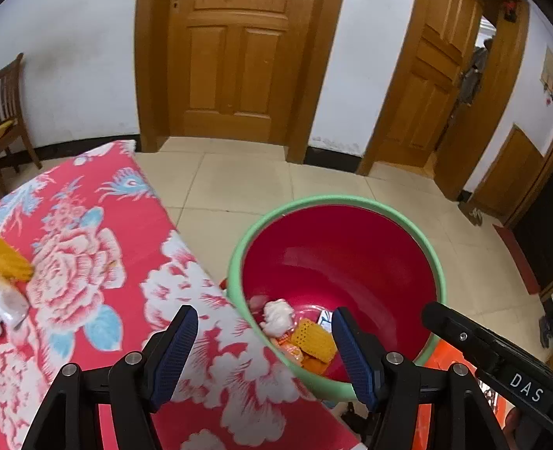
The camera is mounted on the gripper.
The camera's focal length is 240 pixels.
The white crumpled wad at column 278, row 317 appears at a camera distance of 38.0 centimeters.
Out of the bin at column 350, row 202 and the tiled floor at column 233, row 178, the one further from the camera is the tiled floor.
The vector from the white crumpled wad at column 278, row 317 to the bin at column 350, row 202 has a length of 21.8 centimeters.
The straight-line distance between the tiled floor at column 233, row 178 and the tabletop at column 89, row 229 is 104.9 centimeters.
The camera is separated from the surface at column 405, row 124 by 150.5 centimeters.
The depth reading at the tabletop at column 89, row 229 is 19.0 centimeters.
